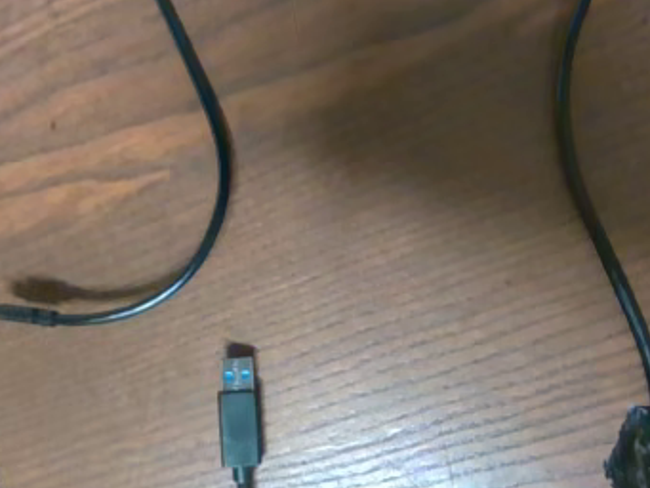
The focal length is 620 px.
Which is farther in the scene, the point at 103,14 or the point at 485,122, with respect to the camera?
the point at 103,14

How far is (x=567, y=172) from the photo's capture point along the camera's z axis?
0.215 meters

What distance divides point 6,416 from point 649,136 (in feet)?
0.869

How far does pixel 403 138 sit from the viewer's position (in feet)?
0.744

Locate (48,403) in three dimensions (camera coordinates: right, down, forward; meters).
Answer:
(-0.113, 0.065, 0.244)

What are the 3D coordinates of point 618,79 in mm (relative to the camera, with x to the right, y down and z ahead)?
(98, -55, 215)

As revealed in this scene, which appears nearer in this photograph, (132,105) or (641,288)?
(641,288)

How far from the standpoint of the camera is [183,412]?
234mm

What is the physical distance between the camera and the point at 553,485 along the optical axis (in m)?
0.209

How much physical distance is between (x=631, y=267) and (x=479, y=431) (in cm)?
7.5

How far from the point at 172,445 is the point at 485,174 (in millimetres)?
154

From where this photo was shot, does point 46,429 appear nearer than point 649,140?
No

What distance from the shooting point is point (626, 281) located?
20.9 cm

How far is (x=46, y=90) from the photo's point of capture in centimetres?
25.4

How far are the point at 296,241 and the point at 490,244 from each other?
0.069 meters

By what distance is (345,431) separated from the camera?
222mm

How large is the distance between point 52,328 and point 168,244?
0.062 m

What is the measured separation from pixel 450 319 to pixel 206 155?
11.0 cm

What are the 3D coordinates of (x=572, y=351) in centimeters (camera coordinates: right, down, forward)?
(8.3, 3.6, 21.1)

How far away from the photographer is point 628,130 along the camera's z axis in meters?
0.214

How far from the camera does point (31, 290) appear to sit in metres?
0.249
